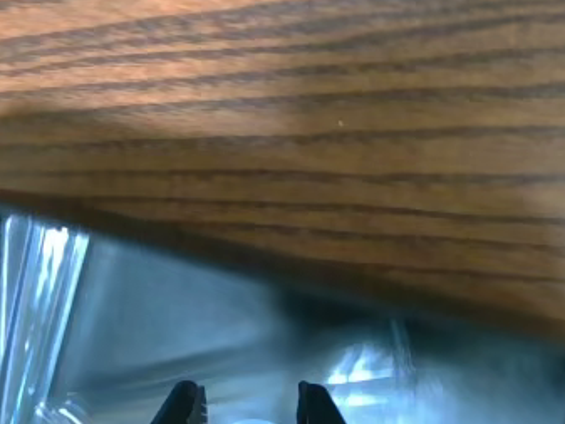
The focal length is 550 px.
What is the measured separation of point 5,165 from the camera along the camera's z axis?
0.165 metres

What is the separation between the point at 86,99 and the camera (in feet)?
0.509

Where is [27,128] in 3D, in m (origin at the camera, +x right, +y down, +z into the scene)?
(-0.076, -0.025, 0.162)

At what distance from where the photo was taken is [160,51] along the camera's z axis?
0.485 feet

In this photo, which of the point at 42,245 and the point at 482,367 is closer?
the point at 482,367

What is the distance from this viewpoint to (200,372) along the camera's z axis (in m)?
0.156

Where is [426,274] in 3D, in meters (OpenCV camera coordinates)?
(0.035, 0.016, 0.137)

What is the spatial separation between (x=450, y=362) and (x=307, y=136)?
0.067 metres

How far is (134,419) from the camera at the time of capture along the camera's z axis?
0.535ft

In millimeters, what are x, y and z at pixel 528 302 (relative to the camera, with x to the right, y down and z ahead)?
(58, 22, 132)

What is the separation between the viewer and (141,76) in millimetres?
150

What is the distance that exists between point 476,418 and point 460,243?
0.147 ft

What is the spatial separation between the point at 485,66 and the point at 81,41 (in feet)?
0.350

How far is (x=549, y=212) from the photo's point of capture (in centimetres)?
12.9

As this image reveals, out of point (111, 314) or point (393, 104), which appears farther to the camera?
point (111, 314)

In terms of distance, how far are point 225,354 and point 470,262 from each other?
70mm

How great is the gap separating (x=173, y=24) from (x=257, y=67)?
0.026 metres

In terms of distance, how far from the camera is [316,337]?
0.146 metres

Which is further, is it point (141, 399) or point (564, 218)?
point (141, 399)

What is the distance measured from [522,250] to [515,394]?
3.6 cm

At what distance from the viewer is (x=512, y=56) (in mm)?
128
